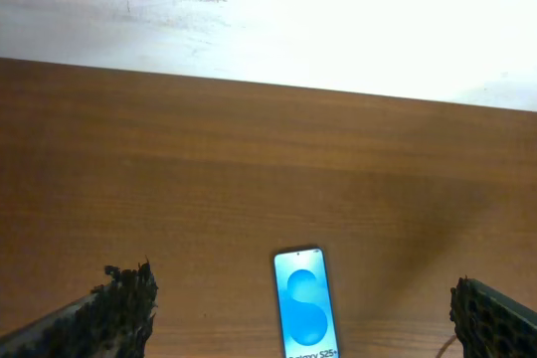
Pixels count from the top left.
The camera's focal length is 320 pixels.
What's the vertical misalignment between the gripper heading and the phone, seen in the wrist cam? In m, please. No need to be exact. Digits only. Count up as positive.
-0.31
How far forward is the phone, measured from the fingertips along where the gripper points? In m, please. No need to be exact. Digits only.
0.24
